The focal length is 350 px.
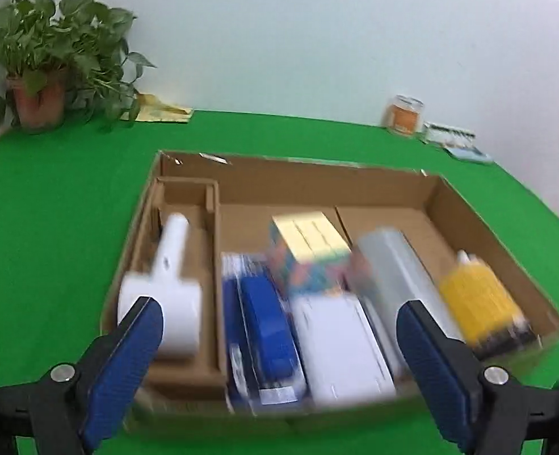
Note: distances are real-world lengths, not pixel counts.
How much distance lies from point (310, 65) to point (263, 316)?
0.80m

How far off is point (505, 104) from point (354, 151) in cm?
72.0

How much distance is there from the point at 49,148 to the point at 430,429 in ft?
2.59

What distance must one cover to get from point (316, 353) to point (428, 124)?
33.71 inches

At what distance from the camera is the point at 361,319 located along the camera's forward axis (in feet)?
0.95

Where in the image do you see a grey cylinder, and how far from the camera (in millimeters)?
(400,277), 306 millimeters

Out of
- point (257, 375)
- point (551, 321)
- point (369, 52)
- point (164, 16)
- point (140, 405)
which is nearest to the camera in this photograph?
point (140, 405)

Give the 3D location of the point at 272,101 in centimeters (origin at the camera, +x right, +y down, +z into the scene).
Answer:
(-1.8, -34.1, 91.6)

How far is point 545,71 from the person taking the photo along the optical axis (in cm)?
94.3

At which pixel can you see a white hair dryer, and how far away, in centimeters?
(168, 289), 23.3 centimeters

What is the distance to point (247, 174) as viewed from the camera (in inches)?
19.29

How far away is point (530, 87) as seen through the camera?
979 mm

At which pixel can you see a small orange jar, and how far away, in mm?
(403,113), 911 mm

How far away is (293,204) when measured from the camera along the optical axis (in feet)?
1.74

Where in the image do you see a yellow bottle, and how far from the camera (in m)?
(480, 303), 0.288 m

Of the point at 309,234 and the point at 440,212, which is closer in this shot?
the point at 309,234

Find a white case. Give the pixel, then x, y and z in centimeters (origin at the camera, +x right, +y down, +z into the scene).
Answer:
(344, 346), at (5.1, 9.4, 26.3)

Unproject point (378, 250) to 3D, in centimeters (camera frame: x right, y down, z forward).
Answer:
(9.8, 2.3, 33.7)

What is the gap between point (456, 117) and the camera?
101.6 cm

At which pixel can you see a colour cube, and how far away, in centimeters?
[305, 253], 30.4 centimeters

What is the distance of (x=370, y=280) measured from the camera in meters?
0.32

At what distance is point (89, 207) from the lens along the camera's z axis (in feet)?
1.54

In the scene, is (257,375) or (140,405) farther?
(257,375)
